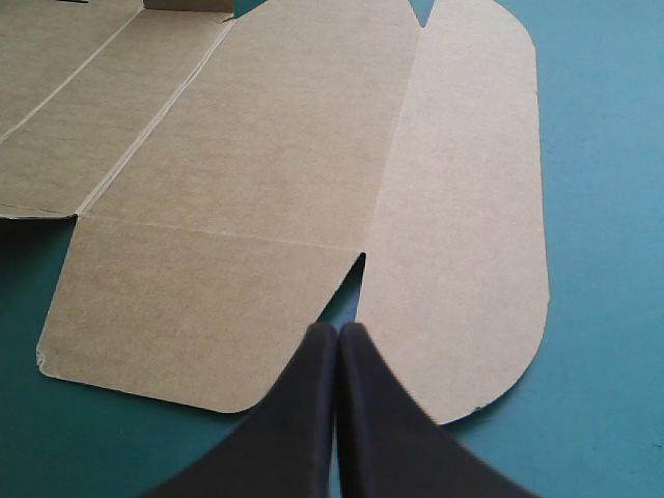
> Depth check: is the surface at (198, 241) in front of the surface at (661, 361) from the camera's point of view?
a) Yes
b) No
b) No
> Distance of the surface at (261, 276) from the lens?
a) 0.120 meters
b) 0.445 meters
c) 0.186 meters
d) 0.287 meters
d) 0.287 meters
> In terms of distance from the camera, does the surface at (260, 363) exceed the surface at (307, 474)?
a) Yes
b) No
a) Yes
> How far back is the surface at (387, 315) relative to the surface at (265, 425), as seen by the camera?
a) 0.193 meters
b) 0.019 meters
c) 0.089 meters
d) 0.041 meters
a) 0.193 meters
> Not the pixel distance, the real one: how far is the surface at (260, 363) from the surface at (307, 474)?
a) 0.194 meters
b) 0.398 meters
a) 0.194 meters
